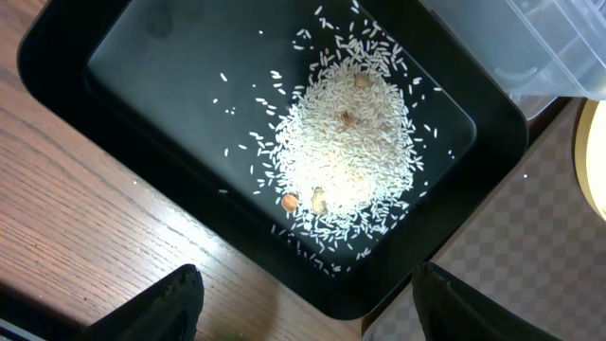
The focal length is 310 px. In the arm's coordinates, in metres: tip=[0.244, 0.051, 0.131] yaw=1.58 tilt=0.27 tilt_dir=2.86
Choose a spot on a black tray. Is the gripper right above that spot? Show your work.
Black tray: at (131, 89)
Spot straight below the gripper: (289, 180)
Error right in the image ≈ -0.110 m
Error up in the image ≈ 0.065 m
Image right, in the arm's axes = (cos(yaw), sin(yaw)) = (cos(1.58), sin(1.58)) = (-0.009, 1.000)
Image up, in the arm's axes = (-sin(yaw), cos(yaw)) = (-1.000, -0.009)
Move = error right · image right + error up · image up = -0.110 · (-0.009, 1.000) + 0.065 · (-1.000, -0.009) = (-0.064, -0.111) m
Target = tip + move = (0.244, 0.051) + (-0.064, -0.111) = (0.180, -0.060) m
Length of the move = √((-0.064)² + (-0.111)²) = 0.128 m
Lined up (within 0.02 m)? 0.128 ≥ 0.02, so no
